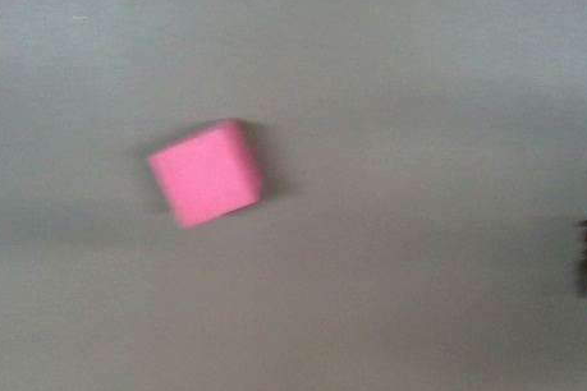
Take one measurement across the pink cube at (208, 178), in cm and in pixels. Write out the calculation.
Real size ≈ 6.1 cm
Edge pixels: (191, 136), (223, 214)
Size in the image = √((223 - 191)² + (214 - 136)²) = 84 px
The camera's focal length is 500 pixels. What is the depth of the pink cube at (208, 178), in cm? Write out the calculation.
Distance = focal length × real size / size in the image = 500 × 6.1 / 84 = 36.3 cm
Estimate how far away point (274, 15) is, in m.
0.375
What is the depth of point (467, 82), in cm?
39.4
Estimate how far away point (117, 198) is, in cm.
43.0
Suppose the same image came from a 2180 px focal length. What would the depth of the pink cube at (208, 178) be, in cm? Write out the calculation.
Distance = focal length × real size / size in the image = 2180 × 6.1 / 84 = 158.3 cm
